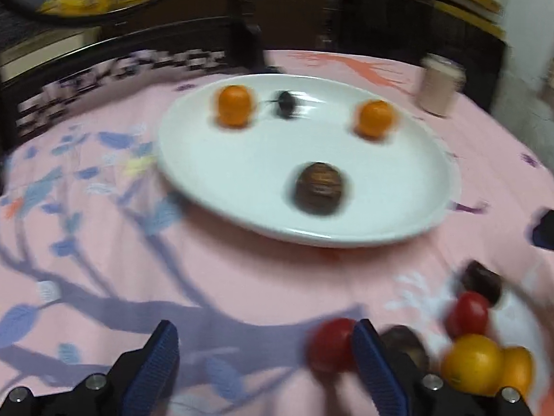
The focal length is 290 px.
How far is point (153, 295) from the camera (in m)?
0.16
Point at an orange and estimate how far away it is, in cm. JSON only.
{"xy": [376, 118], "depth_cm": 25.0}
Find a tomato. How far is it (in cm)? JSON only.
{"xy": [332, 343], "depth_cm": 12.6}
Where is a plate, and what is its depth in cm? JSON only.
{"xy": [217, 173], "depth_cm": 22.2}
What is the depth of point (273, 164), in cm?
23.5
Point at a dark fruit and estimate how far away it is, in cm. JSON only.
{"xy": [320, 188], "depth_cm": 18.8}
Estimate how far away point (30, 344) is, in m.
0.13
